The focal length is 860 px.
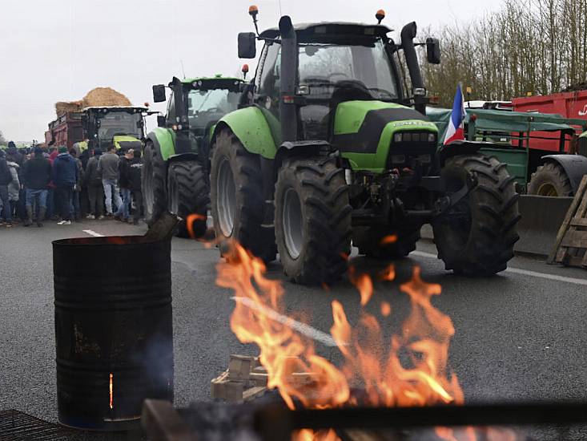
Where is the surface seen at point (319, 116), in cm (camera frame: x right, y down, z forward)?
(29, -114, 944)

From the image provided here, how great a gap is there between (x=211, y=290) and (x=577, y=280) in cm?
380

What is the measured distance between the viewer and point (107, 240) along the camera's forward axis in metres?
4.51

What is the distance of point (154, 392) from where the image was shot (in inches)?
161

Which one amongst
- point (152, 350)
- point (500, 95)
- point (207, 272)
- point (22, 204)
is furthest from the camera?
point (500, 95)

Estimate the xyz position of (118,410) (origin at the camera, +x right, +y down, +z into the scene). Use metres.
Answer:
(-0.82, 0.89, 4.03)

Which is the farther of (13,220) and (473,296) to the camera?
(13,220)

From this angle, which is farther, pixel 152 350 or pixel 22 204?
pixel 22 204

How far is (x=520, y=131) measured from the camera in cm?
1840

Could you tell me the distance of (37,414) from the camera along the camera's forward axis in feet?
14.5

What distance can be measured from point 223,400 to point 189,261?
6907mm

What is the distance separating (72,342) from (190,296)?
4.23 meters

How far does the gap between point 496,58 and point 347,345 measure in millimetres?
30255

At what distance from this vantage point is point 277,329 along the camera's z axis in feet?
21.5

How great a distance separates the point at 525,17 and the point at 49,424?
103 feet

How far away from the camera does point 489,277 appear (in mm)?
9109

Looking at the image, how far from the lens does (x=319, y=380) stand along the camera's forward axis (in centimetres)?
431

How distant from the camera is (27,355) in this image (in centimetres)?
583

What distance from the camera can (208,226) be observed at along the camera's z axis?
16.9 meters

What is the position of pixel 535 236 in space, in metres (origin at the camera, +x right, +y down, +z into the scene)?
(3.26, 0.21, 11.60)

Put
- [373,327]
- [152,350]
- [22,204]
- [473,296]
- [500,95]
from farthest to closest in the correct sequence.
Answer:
[500,95], [22,204], [473,296], [373,327], [152,350]

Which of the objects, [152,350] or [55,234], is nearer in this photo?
[152,350]

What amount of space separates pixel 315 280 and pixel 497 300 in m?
1.77
